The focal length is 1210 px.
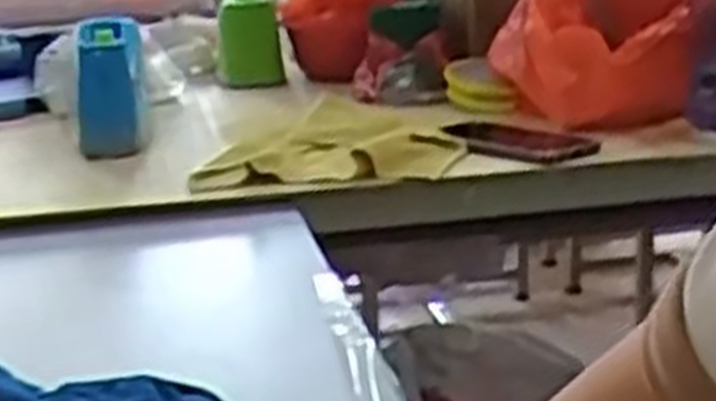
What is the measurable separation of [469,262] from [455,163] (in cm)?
31.4

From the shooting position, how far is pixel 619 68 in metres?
1.104

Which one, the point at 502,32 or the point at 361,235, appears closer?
the point at 361,235

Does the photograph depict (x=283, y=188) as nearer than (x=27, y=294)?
No

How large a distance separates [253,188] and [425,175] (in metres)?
0.145

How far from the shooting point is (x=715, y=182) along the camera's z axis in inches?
44.92

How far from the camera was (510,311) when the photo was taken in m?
2.871

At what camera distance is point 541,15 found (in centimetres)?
114.9

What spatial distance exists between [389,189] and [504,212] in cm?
13.0

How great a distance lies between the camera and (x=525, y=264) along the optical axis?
2773 mm

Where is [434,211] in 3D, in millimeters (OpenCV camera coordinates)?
(67, 9, 1062)

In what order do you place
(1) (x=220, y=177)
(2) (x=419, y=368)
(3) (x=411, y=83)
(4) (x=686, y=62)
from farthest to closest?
(2) (x=419, y=368), (3) (x=411, y=83), (4) (x=686, y=62), (1) (x=220, y=177)

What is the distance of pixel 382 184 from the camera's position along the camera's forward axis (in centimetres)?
102.6

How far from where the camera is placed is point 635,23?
44.78 inches

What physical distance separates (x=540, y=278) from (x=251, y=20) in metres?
1.547

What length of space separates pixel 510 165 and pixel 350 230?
150 mm

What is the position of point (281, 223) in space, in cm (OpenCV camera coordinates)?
(-6.1, 1.8, 97.5)

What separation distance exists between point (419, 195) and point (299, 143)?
161mm

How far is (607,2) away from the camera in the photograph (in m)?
1.146

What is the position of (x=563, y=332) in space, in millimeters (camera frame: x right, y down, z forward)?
(472, 305, 2777)

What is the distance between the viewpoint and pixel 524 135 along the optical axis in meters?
1.228

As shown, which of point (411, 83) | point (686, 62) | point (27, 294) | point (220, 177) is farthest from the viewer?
point (411, 83)
